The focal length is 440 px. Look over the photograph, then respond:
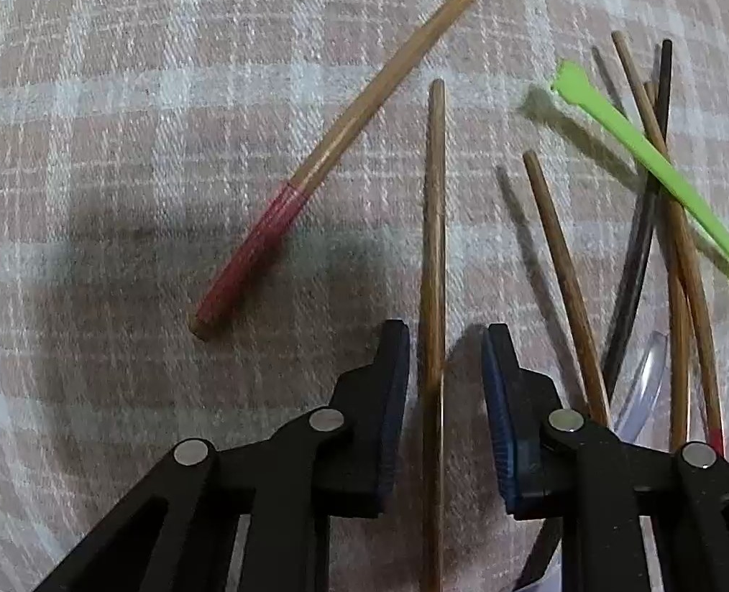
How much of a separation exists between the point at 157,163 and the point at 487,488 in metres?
0.12

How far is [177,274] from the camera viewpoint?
0.310 feet

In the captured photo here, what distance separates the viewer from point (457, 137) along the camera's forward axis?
0.340 feet

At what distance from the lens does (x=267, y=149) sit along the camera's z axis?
0.10 m

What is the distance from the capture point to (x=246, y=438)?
101 mm

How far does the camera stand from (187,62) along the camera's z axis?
0.291 ft

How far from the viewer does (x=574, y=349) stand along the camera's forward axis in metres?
0.12

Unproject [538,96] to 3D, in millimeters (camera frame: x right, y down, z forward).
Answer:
(47, -54, 107)

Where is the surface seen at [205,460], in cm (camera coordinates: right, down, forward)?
(-2.8, 2.9, 7.1)

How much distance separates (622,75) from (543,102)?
0.04 m

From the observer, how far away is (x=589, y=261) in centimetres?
11.5

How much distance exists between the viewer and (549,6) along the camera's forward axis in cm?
10.5

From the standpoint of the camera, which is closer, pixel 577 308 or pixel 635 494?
pixel 635 494

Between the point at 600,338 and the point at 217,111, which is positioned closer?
the point at 217,111

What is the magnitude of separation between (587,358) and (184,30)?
134 mm

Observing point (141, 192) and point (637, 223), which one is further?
point (637, 223)

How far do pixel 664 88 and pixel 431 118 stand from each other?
3.43 inches

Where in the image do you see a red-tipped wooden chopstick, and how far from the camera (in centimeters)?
[436, 231], 10.4 centimeters
